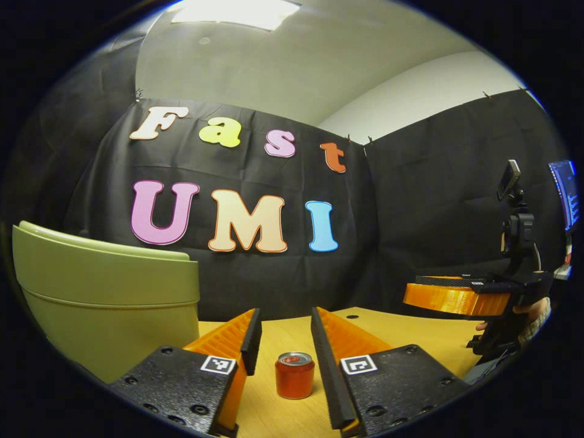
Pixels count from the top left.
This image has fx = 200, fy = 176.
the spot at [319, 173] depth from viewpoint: 1078 millimeters.
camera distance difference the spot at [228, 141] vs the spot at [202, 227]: 185 millimeters.
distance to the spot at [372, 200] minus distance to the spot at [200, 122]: 316 millimeters.
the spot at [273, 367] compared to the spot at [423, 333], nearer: The spot at [273, 367].
